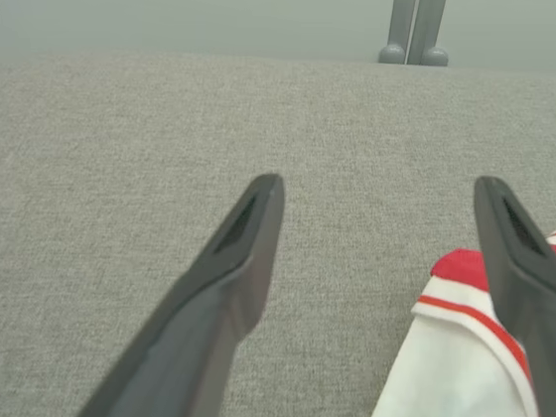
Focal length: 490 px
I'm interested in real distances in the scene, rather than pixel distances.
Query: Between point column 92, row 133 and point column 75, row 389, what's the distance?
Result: 0.164 meters
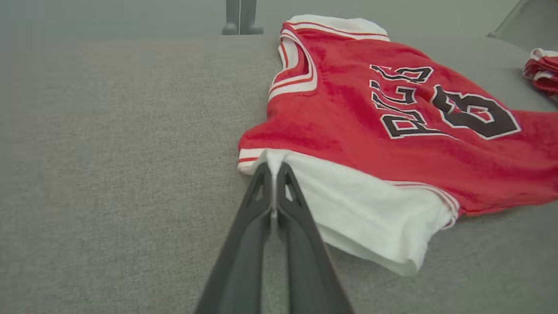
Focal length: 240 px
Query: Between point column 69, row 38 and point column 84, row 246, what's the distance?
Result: 0.615 meters
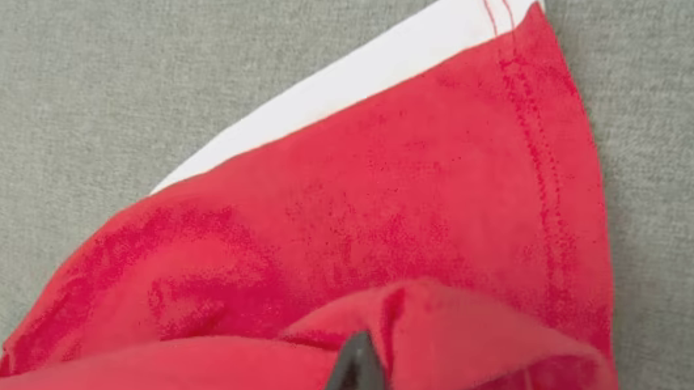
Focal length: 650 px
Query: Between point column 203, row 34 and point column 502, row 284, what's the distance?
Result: 0.187 meters
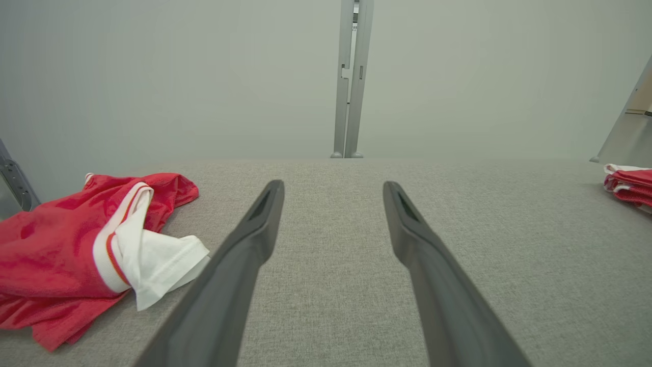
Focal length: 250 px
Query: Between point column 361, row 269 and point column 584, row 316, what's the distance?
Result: 0.204 meters
